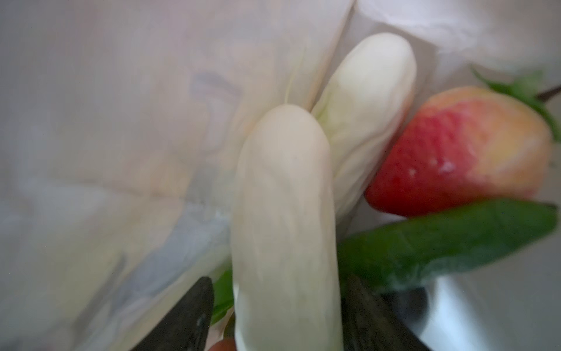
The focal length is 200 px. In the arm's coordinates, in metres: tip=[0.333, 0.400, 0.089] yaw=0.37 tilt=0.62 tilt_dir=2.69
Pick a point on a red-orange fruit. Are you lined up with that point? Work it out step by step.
Red-orange fruit: pixel (455, 152)
Going straight down, the gripper lands at: (278, 285)
Error right in the image ~ 0.070 m
Error up in the image ~ 0.059 m
Image right, in the arm's axes = (cos(yaw), sin(yaw)) = (cos(0.37), sin(0.37)) = (0.932, 0.362)
Image up, in the arm's axes = (-sin(yaw), cos(yaw)) = (-0.362, 0.932)
Move = error right * image right + error up * image up = 0.070 * (0.932, 0.362) + 0.059 * (-0.362, 0.932) = (0.044, 0.080) m
New position = tip + move = (0.333, 0.400) + (0.044, 0.080) = (0.377, 0.480) m
Length of the move = sqrt(0.044**2 + 0.080**2) = 0.091 m
Lined up (within 0.02 m)? 0.091 >= 0.02, so no
